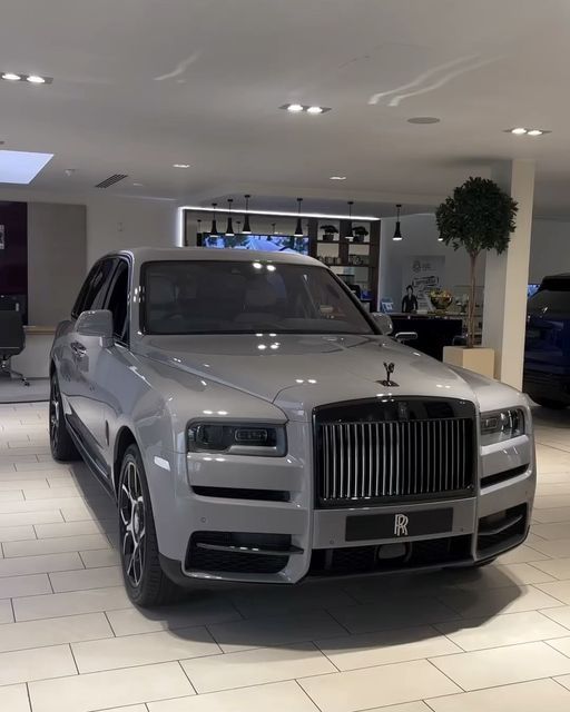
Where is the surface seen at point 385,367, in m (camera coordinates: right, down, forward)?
(0.41, 0.05, 3.12)

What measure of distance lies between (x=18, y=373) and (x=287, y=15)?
7.21 m

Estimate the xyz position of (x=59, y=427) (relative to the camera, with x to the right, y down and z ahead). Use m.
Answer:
(-1.61, 0.51, 5.50)

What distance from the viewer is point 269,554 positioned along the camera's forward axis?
2.69 meters

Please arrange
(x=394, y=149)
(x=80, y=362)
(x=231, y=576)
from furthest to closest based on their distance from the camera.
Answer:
(x=394, y=149) > (x=80, y=362) > (x=231, y=576)

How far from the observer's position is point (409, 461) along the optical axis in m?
2.83

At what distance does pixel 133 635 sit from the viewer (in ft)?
9.53

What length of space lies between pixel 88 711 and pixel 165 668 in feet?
1.13

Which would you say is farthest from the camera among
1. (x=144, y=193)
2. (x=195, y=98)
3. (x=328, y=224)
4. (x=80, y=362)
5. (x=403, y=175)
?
(x=328, y=224)

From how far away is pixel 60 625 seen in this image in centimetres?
299

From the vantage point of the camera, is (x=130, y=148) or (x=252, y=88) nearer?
(x=252, y=88)

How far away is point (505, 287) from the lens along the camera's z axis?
830 centimetres

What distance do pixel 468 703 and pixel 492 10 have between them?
9.87 ft

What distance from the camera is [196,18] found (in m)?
3.83

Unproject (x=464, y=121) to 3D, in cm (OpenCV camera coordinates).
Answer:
(144, -188, 616)

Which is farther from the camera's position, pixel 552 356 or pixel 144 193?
pixel 144 193

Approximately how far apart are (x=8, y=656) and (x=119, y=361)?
1.40 m

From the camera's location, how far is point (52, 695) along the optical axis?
2.47 metres

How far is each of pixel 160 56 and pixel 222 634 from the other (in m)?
3.26

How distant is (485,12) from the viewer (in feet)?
12.0

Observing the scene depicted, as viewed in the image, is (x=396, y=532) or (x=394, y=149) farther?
(x=394, y=149)

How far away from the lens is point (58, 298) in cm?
1284

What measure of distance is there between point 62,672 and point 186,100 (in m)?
4.21
